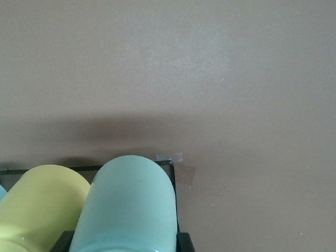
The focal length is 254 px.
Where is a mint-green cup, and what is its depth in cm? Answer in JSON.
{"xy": [123, 232], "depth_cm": 12.2}
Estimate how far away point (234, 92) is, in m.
0.279
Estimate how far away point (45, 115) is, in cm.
28.9
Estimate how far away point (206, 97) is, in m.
0.281
